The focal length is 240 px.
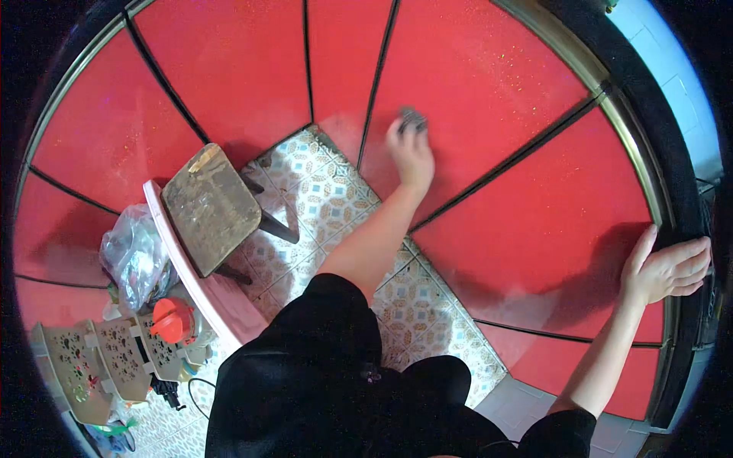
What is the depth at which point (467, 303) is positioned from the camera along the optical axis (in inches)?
31.99

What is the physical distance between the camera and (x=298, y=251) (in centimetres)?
82.4

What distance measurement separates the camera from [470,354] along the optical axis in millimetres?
829

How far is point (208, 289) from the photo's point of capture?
17.02 inches

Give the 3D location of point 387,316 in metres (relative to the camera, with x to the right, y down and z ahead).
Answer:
(0.061, 0.310, 0.827)

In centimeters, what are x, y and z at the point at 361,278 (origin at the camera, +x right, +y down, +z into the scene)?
(-1.3, 6.4, 32.5)

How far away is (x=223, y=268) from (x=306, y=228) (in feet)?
1.19

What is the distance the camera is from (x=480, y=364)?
825 millimetres

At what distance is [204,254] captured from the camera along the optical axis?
0.42m

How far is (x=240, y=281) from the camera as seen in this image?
0.77m

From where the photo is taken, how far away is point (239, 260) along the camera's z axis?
780 millimetres

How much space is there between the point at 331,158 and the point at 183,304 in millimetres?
745

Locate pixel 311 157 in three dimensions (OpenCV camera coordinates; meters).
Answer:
(-0.236, -0.302, 0.890)

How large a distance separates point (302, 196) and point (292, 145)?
235 millimetres

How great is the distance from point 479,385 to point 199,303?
1.09 meters

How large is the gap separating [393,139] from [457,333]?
78.9cm

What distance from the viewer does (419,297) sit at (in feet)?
2.81
